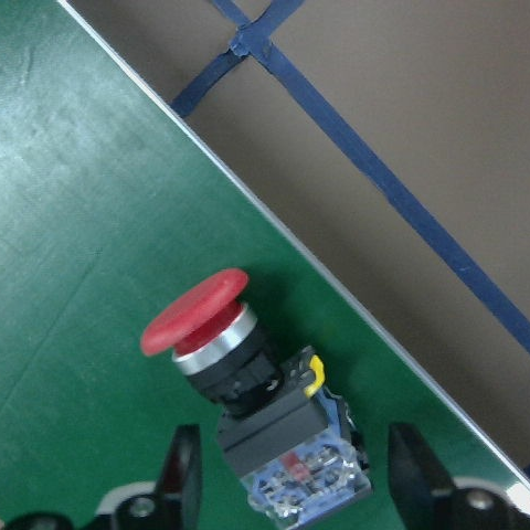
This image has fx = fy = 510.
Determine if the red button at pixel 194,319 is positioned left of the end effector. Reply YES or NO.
YES

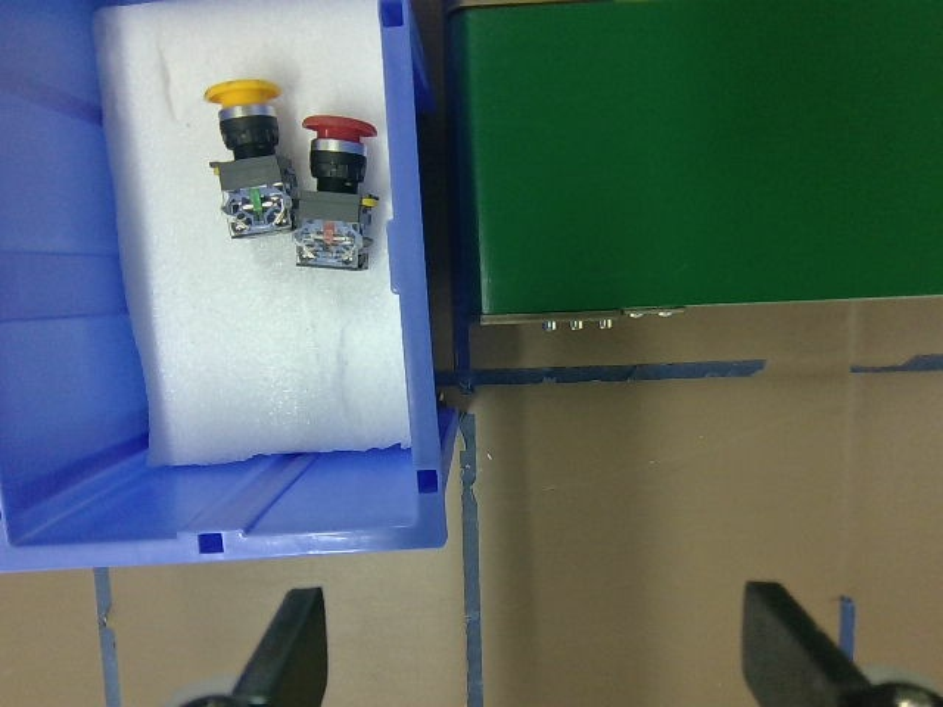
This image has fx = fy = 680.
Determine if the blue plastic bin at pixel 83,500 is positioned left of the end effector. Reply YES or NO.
YES

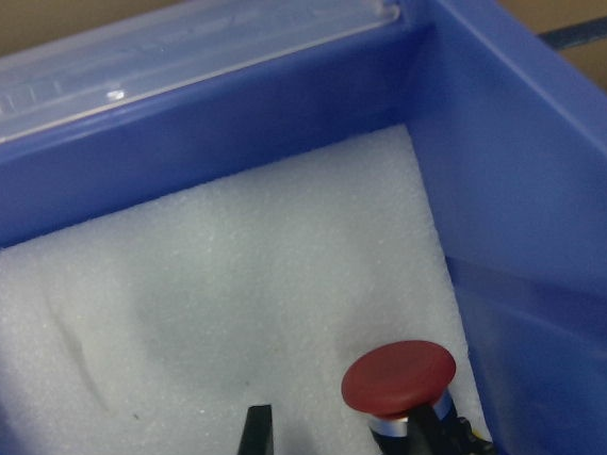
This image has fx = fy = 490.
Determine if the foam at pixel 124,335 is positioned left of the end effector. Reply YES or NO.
YES

